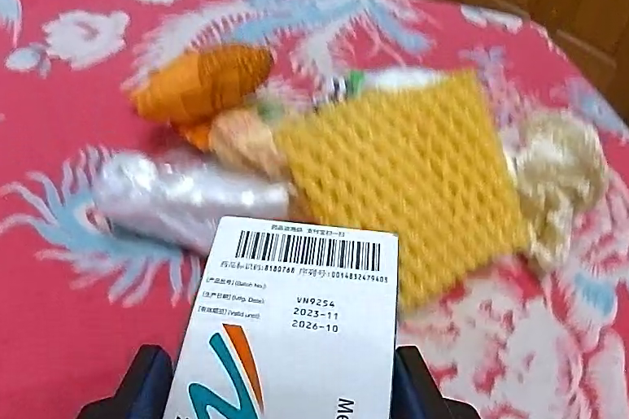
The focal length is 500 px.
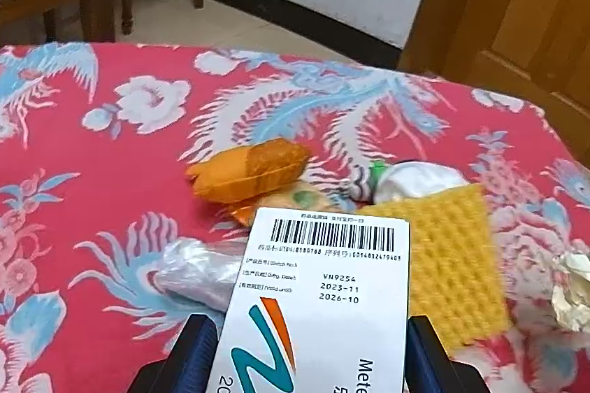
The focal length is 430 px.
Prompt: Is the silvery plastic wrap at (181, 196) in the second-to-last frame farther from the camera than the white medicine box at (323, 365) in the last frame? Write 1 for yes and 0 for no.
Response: 1

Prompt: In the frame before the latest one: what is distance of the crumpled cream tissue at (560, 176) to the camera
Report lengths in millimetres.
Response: About 192 millimeters.

